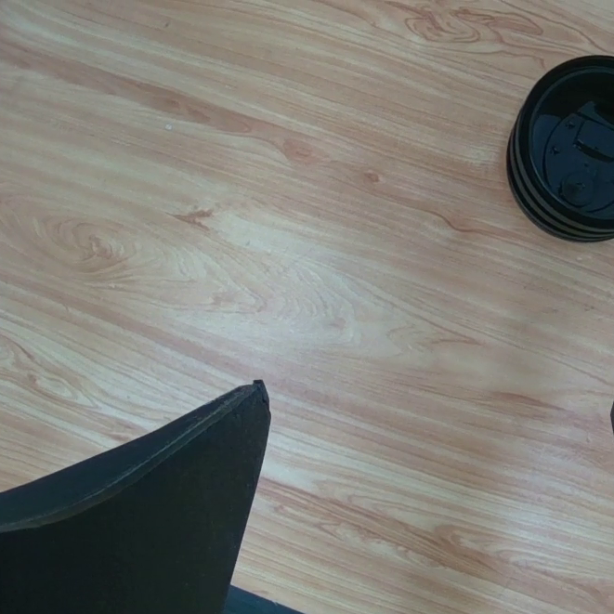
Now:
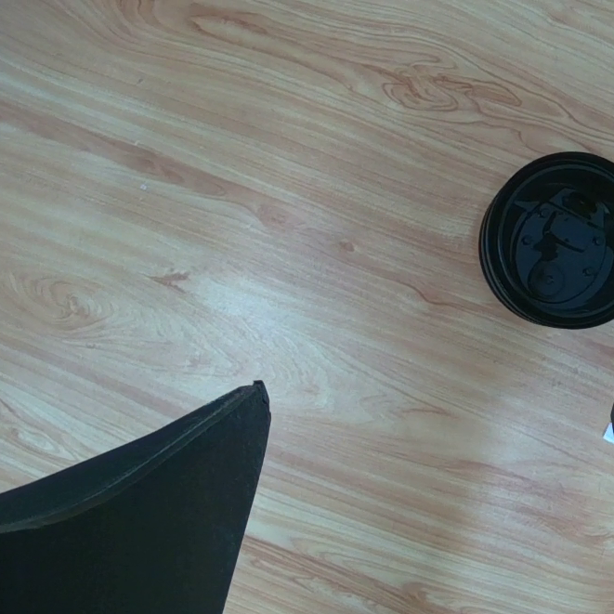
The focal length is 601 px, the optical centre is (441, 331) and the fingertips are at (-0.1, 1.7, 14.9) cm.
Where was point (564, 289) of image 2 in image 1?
[595, 198]
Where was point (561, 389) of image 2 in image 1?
[594, 314]
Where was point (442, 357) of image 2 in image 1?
[471, 284]
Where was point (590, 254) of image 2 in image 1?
out of view
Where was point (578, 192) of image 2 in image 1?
[604, 104]
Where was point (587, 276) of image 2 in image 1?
out of view
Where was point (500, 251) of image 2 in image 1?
[528, 167]
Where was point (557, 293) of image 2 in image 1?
[589, 203]
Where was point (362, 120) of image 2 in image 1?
[386, 54]
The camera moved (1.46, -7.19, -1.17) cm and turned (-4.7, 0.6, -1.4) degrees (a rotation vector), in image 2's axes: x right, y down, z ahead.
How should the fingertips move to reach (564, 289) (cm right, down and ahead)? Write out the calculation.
Same point in image 1: (595, 198)
Lens distortion: small
With the camera's turn undone = (595, 198) rotated by (4.7, -0.6, 1.4) degrees = (595, 149)
Parallax in y = 149 - 289 = -140 px
Pixels from centre = 149 - 331 = -182 px
Depth = (focal length * move down - pixels from centre * move ahead) / parallax = (601 * (-7.19) - (-182) * (-1.17)) / (-140) = (-4321.19 - 212.94) / (-140) = -4534.13 / (-140) = 32.4 cm
Right of the camera = (x - centre x) * depth / focal length = (564 - 441) * 32.4 / 601 = 6.6 cm
Down from the camera = (y - centre y) * depth / focal length = (289 - 331) * 32.4 / 601 = -2.3 cm
Offset = (right, down, depth) - fingertips = (6.6, -2.3, 32.4) - (-0.1, 1.7, 14.9) = (6.7, -4.0, 17.5) cm
If I closed now, would that point be between the fingertips? no
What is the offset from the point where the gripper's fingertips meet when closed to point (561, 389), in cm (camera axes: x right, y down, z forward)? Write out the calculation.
Same point in image 1: (594, 314)
Lens distortion: small
With the camera's turn undone = (594, 314) rotated by (4.7, -0.6, 1.4) degrees = (589, 268)
Parallax in y = 268 - 389 = -121 px
Pixels from centre = 268 - 331 = -63 px
Depth = (focal length * move down - pixels from centre * move ahead) / parallax = (601 * (-7.19) - (-63) * (-1.17)) / (-121) = (-4321.19 - 73.71) / (-121) = -4394.9 / (-121) = 36.3 cm
Right of the camera = (x - centre x) * depth / focal length = (561 - 441) * 36.3 / 601 = 7.2 cm
Down from the camera = (y - centre y) * depth / focal length = (389 - 331) * 36.3 / 601 = 3.5 cm
Offset = (right, down, depth) - fingertips = (7.2, 3.5, 36.3) - (-0.1, 1.7, 14.9) = (7.3, 1.8, 21.4) cm
If I closed now, would that point be between the fingertips? no
